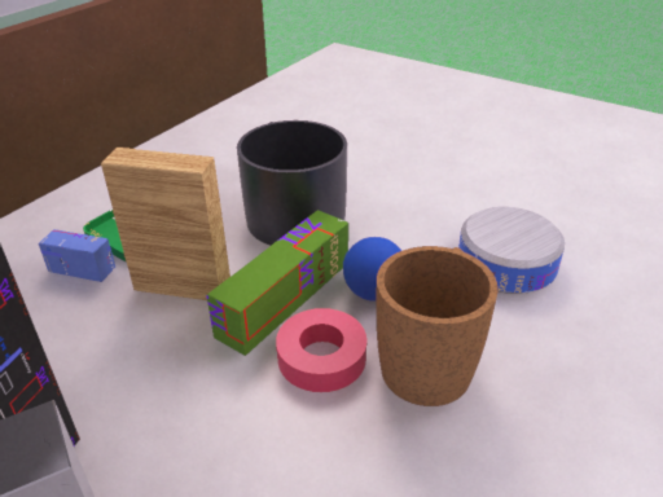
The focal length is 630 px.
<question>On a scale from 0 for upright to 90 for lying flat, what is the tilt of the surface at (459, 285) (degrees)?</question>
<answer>2°</answer>
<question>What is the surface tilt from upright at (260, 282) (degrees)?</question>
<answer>89°</answer>
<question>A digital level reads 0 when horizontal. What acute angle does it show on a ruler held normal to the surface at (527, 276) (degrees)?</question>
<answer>0°</answer>
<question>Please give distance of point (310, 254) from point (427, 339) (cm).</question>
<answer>14 cm</answer>
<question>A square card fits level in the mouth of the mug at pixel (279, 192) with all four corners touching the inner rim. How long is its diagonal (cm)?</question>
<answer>9 cm</answer>
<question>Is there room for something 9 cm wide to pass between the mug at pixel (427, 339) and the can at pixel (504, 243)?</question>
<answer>no</answer>
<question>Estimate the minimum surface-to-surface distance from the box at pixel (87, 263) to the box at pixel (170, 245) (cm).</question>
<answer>3 cm</answer>
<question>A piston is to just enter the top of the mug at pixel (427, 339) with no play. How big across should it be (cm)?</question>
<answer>7 cm</answer>
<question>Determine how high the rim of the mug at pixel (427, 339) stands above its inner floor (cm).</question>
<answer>8 cm</answer>
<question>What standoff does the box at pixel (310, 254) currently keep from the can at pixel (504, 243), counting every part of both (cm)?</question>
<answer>9 cm</answer>
